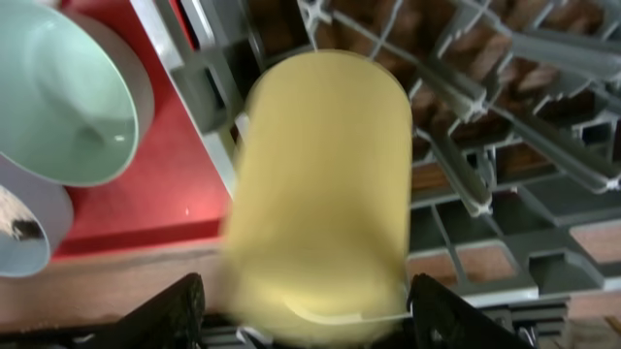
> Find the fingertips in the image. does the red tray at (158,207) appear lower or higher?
higher
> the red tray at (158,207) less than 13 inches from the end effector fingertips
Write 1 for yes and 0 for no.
1
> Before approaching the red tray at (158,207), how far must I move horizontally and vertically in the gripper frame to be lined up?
left by 5.3 inches, down by 2.9 inches
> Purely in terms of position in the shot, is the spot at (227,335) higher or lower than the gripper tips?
lower
